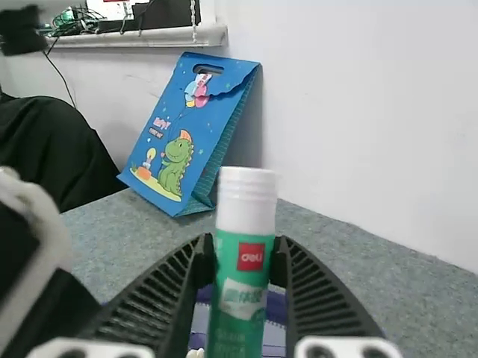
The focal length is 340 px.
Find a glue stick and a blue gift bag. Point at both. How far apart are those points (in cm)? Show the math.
Glue stick: at (240, 257), depth ≈ 11.6 cm
Blue gift bag: at (193, 134), depth ≈ 52.5 cm
Difference in the image plane ≈ 12.7 cm
Depth difference = 52.5 - 11.6 = 40.9 cm
Straight-line distance = √(difference in the image plane² + depth difference²) = √(12.7² + 40.9²) = 42.8 cm
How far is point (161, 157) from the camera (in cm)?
55.4
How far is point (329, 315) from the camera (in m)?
0.09
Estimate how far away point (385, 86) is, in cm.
38.5
